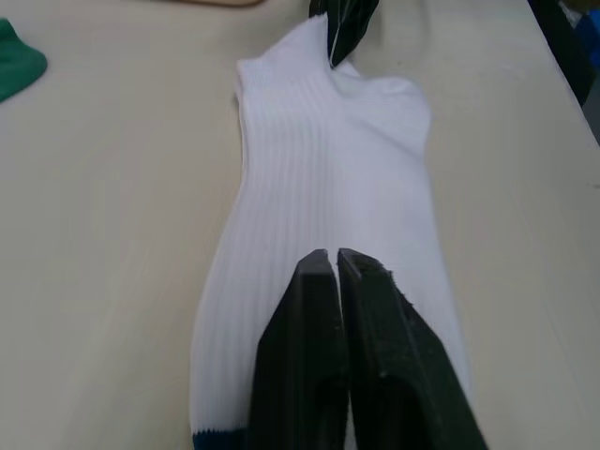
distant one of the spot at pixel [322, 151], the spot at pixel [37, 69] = spot at pixel [37, 69]
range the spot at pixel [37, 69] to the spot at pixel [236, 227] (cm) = 19.2
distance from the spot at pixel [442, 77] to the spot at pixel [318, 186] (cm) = 14.8
